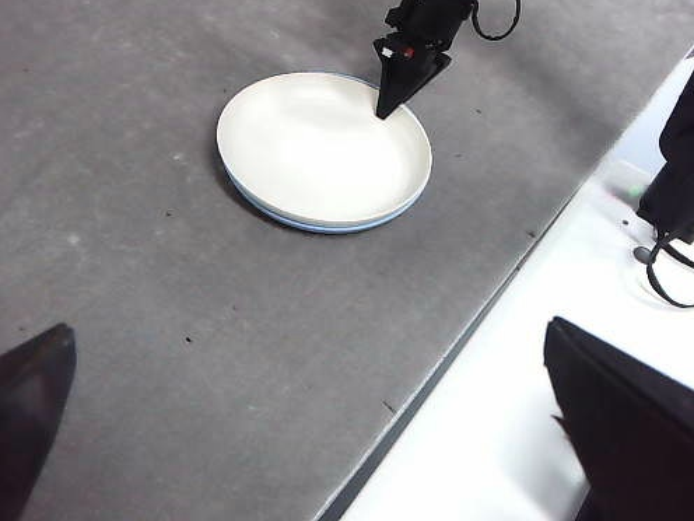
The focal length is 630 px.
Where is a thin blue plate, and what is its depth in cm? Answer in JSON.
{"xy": [316, 230], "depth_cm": 55.7}
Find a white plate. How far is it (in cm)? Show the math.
Location: (316, 150)
Edge pixels: (218, 152), (433, 152)
Size in the image = 433 - 218 = 215 px
True size: about 20.2 cm
Distance = focal length * true size / size in the image = 630 * 20.2 / 215 = 59.2 cm
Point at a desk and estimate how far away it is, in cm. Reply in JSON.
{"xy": [21, 130], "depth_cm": 60.4}
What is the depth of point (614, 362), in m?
0.101
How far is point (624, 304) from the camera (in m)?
0.544
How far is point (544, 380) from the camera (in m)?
0.494
